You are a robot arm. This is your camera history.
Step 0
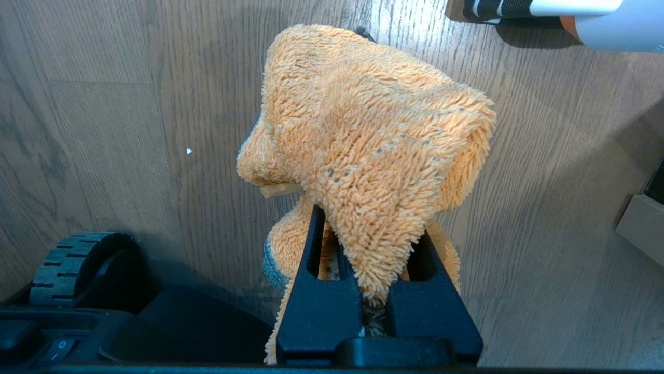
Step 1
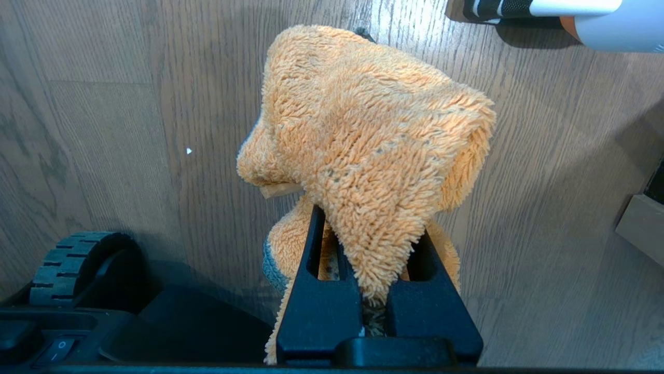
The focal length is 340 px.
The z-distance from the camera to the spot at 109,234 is 43.6 cm.
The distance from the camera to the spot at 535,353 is 55.6 cm.
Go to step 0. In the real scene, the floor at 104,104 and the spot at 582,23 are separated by 48.8 cm, point to point.
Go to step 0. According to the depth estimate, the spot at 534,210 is 44.7 cm from the camera.
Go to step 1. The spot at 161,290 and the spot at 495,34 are 57.0 cm apart.
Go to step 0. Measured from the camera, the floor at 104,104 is 40.8 cm away.
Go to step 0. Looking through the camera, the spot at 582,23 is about 24.5 cm away.
